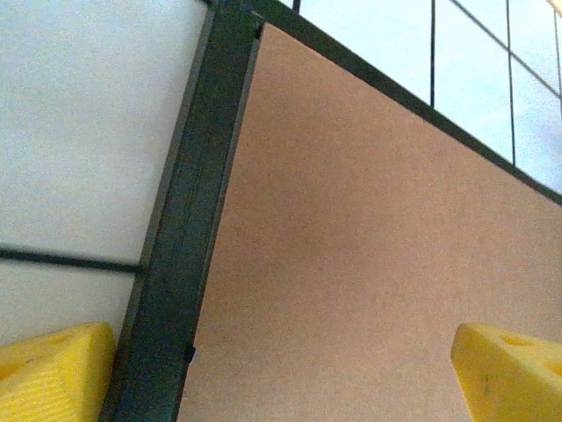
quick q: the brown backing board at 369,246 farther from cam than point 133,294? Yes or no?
Yes.
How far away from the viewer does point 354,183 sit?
142 millimeters.
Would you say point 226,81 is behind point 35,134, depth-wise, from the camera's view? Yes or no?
Yes.
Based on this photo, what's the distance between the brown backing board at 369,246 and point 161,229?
84 millimeters.
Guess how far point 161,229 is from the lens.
99 millimeters.
